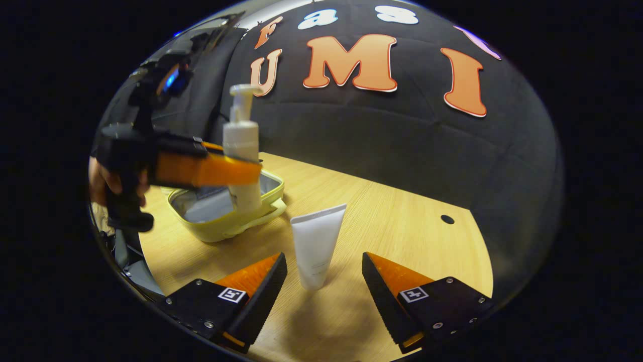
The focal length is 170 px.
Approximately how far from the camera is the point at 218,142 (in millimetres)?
915

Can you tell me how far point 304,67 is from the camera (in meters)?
0.478

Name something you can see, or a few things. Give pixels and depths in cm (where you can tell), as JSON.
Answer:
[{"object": "tube", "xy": [315, 247], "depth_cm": 16.1}, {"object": "open suitcase", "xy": [226, 213]}]

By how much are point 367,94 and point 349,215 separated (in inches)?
17.33

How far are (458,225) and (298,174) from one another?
2.019ft

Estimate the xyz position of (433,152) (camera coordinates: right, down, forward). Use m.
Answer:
(0.360, -0.126, 0.429)

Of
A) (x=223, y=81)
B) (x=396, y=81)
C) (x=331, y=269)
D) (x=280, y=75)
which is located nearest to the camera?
(x=331, y=269)

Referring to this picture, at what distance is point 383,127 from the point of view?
1.577ft

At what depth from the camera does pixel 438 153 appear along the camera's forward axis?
42.3cm

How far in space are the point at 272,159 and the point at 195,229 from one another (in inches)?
23.04

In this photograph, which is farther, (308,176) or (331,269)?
(308,176)

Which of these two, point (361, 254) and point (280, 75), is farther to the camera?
point (280, 75)

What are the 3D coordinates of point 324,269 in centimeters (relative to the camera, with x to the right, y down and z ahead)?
(0.0, 12.2, 18.2)

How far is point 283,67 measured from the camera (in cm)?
51.4

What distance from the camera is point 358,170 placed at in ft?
2.034

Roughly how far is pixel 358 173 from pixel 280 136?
418 millimetres

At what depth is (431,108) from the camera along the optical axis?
0.360 m

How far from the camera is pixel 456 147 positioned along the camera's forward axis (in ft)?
1.221
